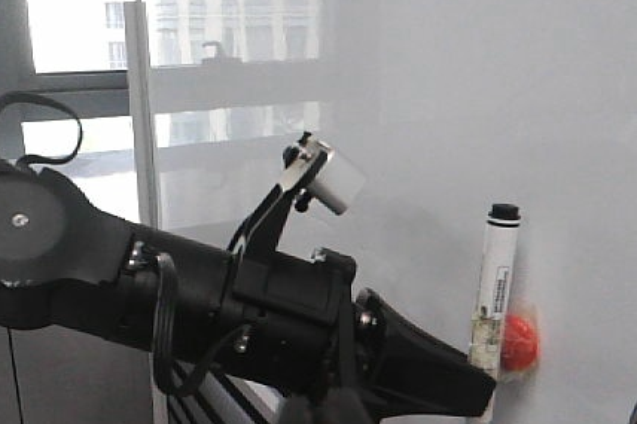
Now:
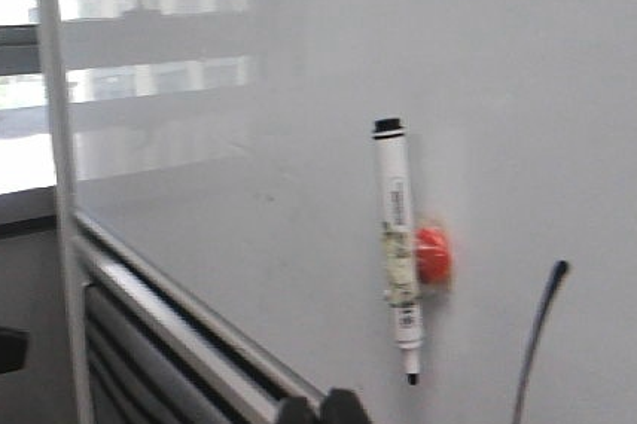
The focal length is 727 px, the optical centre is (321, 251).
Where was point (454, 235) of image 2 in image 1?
[542, 326]
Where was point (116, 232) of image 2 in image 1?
hidden
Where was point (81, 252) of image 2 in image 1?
hidden
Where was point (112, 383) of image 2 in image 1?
out of view
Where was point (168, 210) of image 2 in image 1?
hidden
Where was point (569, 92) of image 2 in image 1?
out of view
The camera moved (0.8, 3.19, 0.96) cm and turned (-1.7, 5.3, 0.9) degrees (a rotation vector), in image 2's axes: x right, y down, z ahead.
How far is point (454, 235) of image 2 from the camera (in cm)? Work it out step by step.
Match in image 1: (542, 326)
Lens distortion: small
Without the rotation = (542, 326) rotated by (1.7, -5.3, -0.9) degrees = (471, 300)
Shift in y = 300 - 235 = 65 px
Pixels from centre = 300 - 251 = 49 px
Depth = (focal length × move down - pixels from centre × move ahead) / shift = (727 × 3.19 - 49 × 0.96) / 65 = (2319.13 - 47.04) / 65 = 2272.09 / 65 = 35.0 cm
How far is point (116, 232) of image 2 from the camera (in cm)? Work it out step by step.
Match in image 1: hidden, so can't triangulate
Estimated depth ≈ 79.6 cm
